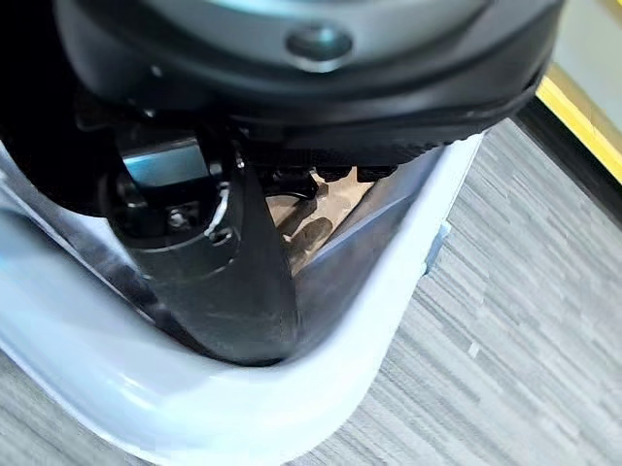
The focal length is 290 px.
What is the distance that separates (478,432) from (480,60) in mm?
841

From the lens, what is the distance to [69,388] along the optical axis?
8.1 centimetres

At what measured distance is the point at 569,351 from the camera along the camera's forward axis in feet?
2.90

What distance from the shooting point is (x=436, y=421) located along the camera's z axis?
0.63m

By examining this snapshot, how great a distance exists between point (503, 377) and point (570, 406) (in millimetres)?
256

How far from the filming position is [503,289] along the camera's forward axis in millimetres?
875

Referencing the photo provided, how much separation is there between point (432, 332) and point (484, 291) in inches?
9.95

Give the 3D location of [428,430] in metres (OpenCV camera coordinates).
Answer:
(0.247, 0.390, 0.610)

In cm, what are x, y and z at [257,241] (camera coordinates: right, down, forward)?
(-1.3, -0.1, 7.1)

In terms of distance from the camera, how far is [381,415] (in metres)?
0.58

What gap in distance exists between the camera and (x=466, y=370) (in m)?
0.71

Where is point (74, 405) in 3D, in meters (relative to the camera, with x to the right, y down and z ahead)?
(-0.066, 0.045, 0.082)

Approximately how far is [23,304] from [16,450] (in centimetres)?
45.3

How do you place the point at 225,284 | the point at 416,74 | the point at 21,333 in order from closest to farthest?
the point at 416,74 → the point at 225,284 → the point at 21,333

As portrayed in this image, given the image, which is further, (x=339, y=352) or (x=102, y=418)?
(x=339, y=352)

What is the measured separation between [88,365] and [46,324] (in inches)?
1.36

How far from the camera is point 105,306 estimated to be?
0.09 meters

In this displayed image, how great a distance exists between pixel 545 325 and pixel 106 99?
3.799 ft

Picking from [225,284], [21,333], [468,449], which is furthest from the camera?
[468,449]

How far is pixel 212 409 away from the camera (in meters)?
0.08

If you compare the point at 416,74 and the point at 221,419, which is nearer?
the point at 416,74

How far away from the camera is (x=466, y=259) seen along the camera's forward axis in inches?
33.99

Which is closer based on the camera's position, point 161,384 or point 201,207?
point 201,207
